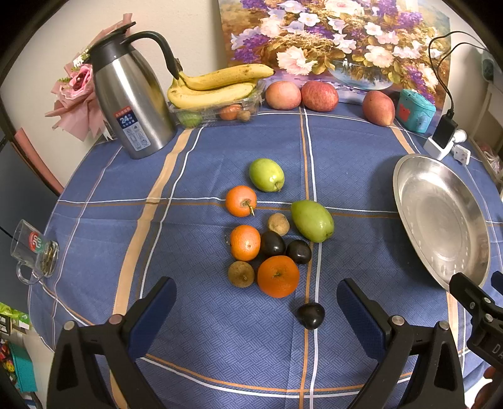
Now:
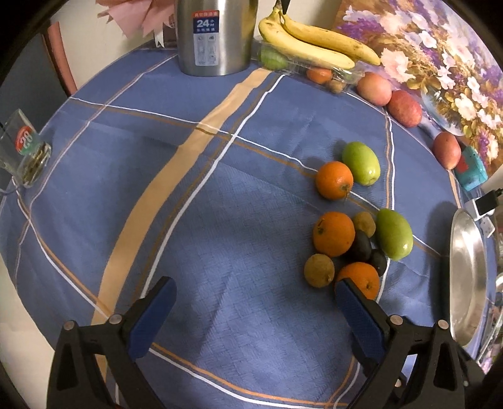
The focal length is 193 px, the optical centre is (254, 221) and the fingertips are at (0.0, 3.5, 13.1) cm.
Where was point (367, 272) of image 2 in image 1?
[274, 262]
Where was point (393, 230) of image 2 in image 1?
[301, 217]
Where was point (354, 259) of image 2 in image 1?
[268, 256]
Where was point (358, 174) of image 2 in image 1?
[262, 186]
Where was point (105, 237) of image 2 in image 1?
[108, 293]
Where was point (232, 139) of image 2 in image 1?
[169, 202]
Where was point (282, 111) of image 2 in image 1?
[201, 162]
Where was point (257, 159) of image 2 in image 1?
[186, 210]
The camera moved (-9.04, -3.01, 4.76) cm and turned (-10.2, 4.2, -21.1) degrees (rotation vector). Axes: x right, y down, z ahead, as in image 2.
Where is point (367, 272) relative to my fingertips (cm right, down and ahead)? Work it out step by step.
Match in image 1: (274, 262)
Lens distortion: too large to triangulate
Estimated depth ≈ 12.8 cm
Right of the camera ≈ 8.8 cm
Down from the camera ≈ 4.0 cm
Offset = (right, down, depth) - fingertips = (8.8, 4.0, 12.8) - (0.0, 3.5, 13.1) = (8.8, 0.5, -0.3) cm
If I closed now, would that point be between the fingertips? no
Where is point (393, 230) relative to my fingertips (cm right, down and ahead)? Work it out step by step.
Match in image 1: (301, 217)
Lens distortion: too large to triangulate
Estimated depth ≈ 14.4 cm
Right of the camera ≈ 12.8 cm
Down from the camera ≈ 0.9 cm
Offset = (right, down, depth) - fingertips = (12.8, 0.9, 14.4) - (0.0, 3.5, 13.1) = (12.8, -2.6, 1.3) cm
If I closed now, would that point be between the fingertips? no
